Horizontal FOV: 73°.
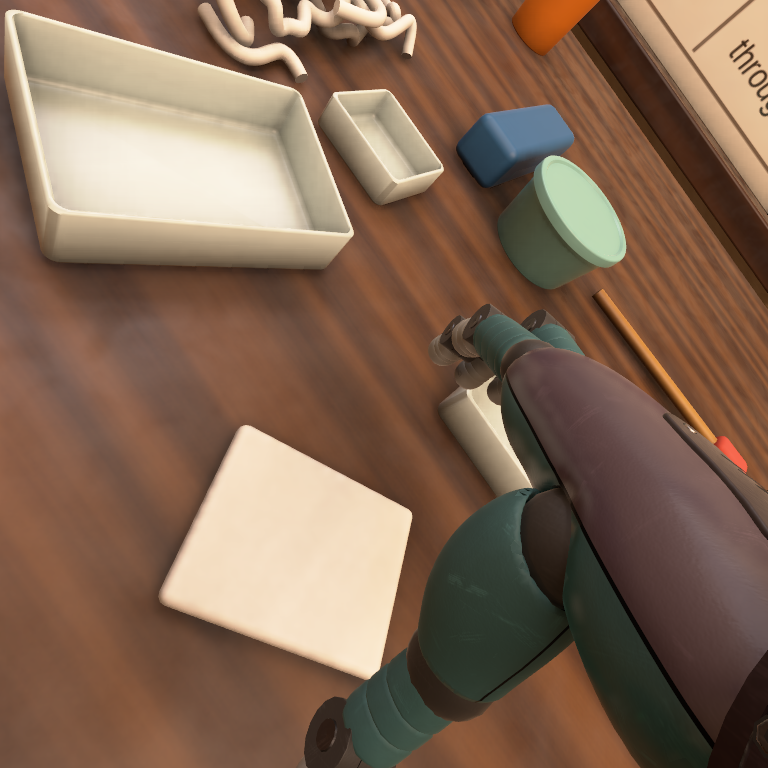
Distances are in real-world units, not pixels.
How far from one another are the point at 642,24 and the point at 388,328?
0.992 metres

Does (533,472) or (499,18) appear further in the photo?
(499,18)

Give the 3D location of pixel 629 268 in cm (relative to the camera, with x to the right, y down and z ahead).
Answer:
(27.8, -13.1, 58.1)

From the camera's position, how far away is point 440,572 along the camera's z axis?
107 mm

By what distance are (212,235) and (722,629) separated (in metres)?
0.236

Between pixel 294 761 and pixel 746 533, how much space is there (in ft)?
0.641

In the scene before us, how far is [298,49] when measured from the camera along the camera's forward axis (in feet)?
1.269

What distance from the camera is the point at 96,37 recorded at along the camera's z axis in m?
0.240

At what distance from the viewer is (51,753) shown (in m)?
0.161

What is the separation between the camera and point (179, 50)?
1.036 ft

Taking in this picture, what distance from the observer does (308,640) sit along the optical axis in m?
0.209

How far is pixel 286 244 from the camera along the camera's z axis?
0.268 meters

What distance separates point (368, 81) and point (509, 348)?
14.62 inches

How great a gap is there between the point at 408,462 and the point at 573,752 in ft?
0.577

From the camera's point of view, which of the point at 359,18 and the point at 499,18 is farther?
the point at 499,18

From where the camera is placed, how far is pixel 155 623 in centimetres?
19.0

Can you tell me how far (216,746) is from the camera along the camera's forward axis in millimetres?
186

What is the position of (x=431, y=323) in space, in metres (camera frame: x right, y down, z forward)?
(0.032, -0.041, 0.348)

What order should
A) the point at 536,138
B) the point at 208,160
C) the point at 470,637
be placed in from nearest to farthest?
the point at 470,637 → the point at 208,160 → the point at 536,138

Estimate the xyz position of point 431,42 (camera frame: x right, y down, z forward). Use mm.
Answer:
(48, -348, 523)

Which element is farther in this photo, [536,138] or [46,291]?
[536,138]

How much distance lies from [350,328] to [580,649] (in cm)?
24.1

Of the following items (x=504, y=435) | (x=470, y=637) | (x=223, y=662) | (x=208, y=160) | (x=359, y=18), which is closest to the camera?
(x=470, y=637)
